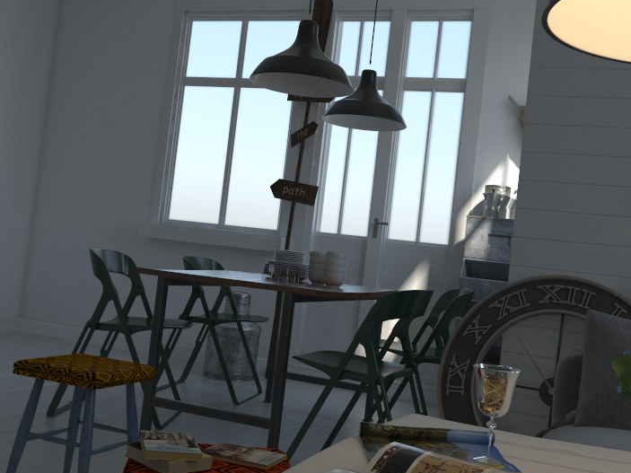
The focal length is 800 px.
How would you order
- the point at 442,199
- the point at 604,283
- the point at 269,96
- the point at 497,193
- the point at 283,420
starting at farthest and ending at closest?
the point at 269,96, the point at 442,199, the point at 497,193, the point at 283,420, the point at 604,283

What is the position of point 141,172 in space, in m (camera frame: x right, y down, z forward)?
(-1.69, -0.62, 7.80)

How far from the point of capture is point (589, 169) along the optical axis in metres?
3.96

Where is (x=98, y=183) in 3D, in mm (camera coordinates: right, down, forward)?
(-2156, -528, 7986)

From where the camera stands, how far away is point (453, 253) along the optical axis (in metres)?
6.55

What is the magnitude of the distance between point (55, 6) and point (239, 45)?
216 centimetres

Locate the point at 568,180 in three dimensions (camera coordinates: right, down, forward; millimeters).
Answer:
(1285, -282, 3992)

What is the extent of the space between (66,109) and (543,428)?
19.8 ft

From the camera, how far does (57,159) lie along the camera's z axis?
26.9 ft

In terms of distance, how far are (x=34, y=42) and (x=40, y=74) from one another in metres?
0.32

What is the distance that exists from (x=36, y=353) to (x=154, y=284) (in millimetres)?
1245

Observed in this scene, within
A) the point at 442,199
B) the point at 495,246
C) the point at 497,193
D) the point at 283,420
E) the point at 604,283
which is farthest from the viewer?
the point at 442,199

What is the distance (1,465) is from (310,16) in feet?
15.9

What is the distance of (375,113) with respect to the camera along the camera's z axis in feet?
18.7

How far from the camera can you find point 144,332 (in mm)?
7670

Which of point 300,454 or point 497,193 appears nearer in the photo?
point 300,454

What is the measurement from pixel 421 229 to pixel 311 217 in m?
1.00

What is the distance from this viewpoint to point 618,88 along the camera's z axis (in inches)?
154

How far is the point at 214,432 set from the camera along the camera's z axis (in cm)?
473

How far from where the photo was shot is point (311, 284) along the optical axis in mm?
4839

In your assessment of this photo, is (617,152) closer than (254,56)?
Yes

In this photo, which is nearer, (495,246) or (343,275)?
(343,275)

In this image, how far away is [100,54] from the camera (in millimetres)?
8078
